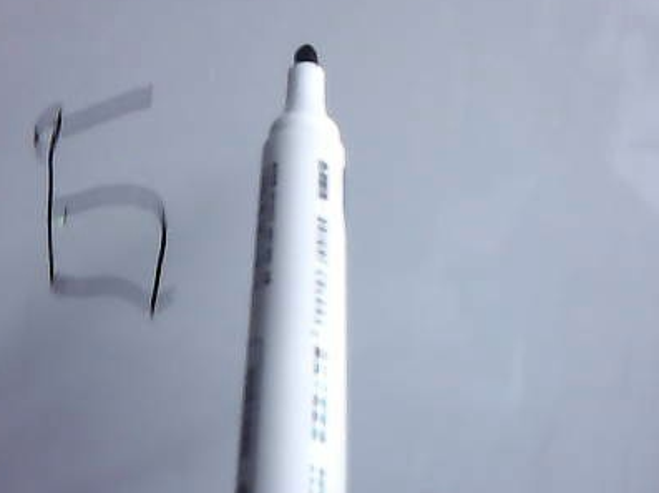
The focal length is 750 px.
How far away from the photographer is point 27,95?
0.390 m

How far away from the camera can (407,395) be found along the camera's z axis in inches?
15.72

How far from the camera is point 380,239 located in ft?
1.227

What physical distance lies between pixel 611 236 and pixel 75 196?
271 millimetres

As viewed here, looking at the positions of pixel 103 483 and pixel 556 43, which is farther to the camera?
pixel 103 483

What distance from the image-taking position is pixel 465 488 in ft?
1.345

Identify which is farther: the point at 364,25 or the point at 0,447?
the point at 0,447

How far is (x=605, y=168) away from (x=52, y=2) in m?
0.271

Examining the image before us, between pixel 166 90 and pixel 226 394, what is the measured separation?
6.62 inches

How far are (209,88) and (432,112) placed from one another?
4.23 inches

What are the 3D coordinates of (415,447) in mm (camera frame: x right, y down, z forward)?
(47, 110, 408)

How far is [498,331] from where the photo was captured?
1.232 feet

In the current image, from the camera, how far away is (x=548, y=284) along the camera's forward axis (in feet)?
1.187

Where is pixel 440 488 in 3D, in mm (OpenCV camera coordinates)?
(62, 134, 413)

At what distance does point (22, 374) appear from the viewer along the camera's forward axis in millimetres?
452

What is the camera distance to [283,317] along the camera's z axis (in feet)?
0.330

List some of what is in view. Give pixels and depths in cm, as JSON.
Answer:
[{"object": "whiteboard", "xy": [520, 203], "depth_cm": 35.2}, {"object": "marker pen", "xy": [294, 366], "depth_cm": 9.6}]
